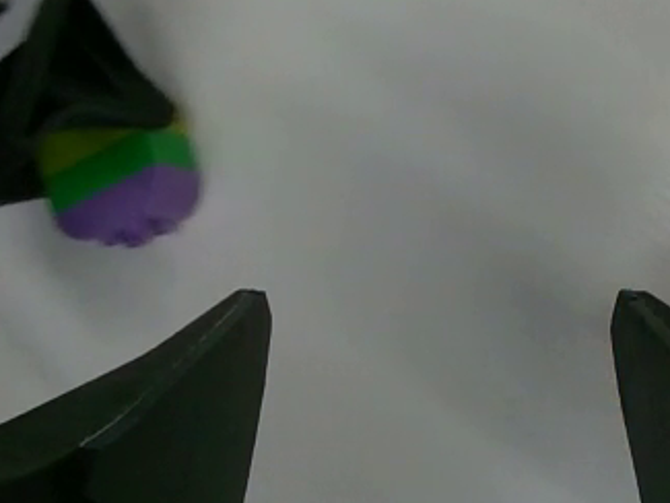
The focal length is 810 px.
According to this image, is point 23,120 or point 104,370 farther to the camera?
point 104,370

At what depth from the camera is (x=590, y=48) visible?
327 millimetres

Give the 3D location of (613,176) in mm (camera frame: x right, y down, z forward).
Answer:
(115, -31, 324)

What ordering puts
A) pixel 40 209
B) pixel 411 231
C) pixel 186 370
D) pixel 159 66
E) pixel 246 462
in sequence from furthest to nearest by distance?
1. pixel 40 209
2. pixel 159 66
3. pixel 411 231
4. pixel 246 462
5. pixel 186 370

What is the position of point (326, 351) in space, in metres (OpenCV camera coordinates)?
(-0.003, 0.046, 0.386)

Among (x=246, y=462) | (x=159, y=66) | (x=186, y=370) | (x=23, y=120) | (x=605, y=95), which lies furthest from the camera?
(x=159, y=66)

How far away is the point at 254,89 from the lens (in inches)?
15.86

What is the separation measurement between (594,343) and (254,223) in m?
0.171

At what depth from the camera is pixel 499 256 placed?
34.7cm

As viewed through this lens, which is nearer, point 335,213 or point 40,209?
point 335,213

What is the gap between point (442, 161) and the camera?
1.176 ft

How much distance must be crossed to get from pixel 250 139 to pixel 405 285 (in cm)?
10.7

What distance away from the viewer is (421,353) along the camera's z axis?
0.364 m

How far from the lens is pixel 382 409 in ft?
1.224

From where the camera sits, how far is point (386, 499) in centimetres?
37.2

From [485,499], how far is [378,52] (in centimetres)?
20.5

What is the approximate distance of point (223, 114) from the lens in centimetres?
41.1

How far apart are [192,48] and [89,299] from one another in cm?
14.2

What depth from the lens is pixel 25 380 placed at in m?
0.469

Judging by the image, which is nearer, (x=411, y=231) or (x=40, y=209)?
(x=411, y=231)

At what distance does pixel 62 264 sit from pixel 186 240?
80 millimetres

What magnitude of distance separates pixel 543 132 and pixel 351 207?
96 millimetres

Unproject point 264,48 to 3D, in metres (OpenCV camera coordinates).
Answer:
(-0.034, -0.100, 0.400)
